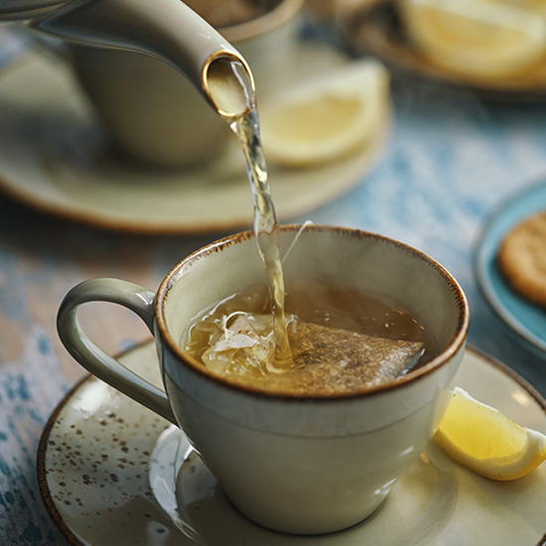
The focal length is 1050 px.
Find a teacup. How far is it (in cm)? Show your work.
Pixel: (278, 428)
Edges: (58, 327), (442, 413)
Size in pixels = √((442 - 58)² + (413 - 327)²) = 394 px
Real size ≈ 10.2 cm
Distance from the camera = focal length · real size / size in pixels = 1050 · 10.2 / 394 = 27.2 cm
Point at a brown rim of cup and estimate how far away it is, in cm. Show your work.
Pixel: (281, 394)
Edges: (156, 311), (466, 323)
Size in pixels = √((466 - 156)² + (323 - 311)²) = 310 px
Real size ≈ 8.0 cm
Distance from the camera = focal length · real size / size in pixels = 1050 · 8.0 / 310 = 27.1 cm
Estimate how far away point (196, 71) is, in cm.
27.8
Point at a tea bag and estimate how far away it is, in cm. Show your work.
Pixel: (311, 354)
Edges: (209, 346), (414, 362)
Size in pixels = √((414 - 209)² + (362 - 346)²) = 206 px
Real size ≈ 5.7 cm
Distance from the camera = focal length · real size / size in pixels = 1050 · 5.7 / 206 = 29.1 cm
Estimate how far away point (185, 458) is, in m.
0.309
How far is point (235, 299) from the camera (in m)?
0.323
